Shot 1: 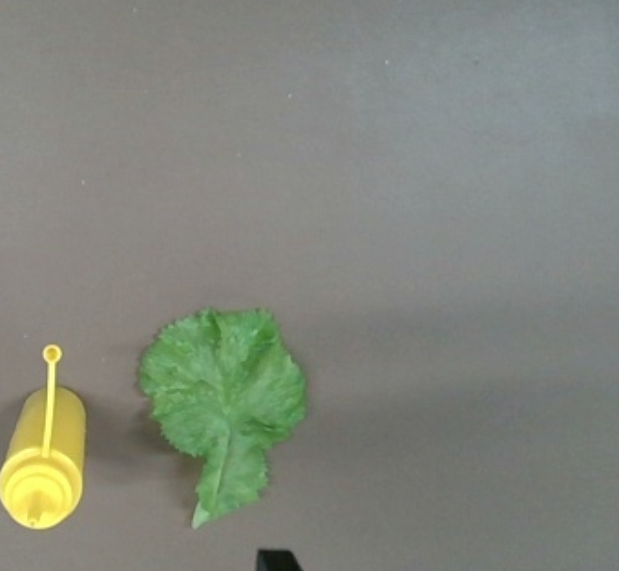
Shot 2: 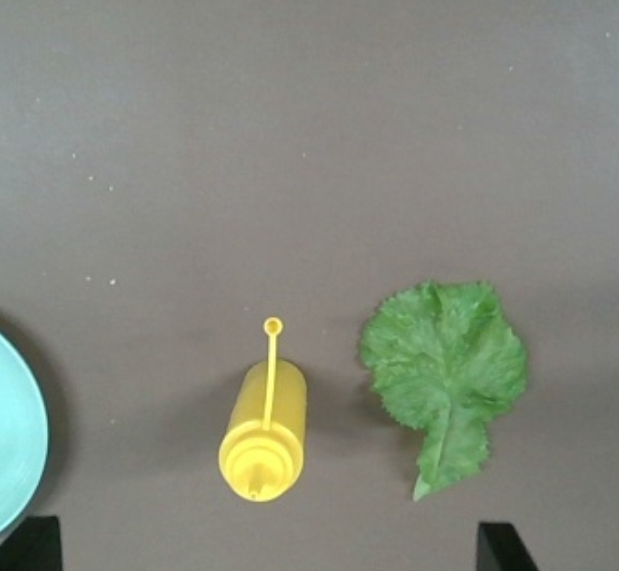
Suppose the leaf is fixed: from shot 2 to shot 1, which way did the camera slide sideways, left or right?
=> right
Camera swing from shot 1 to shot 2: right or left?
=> left
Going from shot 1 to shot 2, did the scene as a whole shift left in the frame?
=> no
